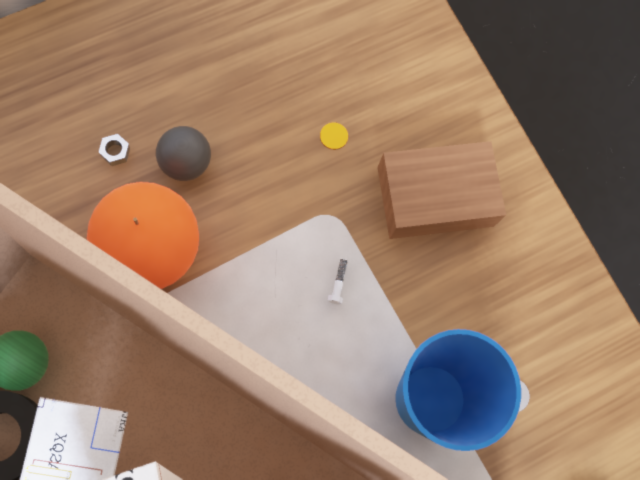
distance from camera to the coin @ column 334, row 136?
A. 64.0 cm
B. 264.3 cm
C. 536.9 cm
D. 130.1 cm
A
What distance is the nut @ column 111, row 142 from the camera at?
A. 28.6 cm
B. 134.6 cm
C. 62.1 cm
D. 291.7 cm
C
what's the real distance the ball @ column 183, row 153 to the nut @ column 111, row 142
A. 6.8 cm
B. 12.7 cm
A
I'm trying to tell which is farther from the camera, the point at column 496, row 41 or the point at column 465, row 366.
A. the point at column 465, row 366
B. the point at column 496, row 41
B
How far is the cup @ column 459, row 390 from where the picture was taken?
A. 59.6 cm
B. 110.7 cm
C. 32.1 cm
A
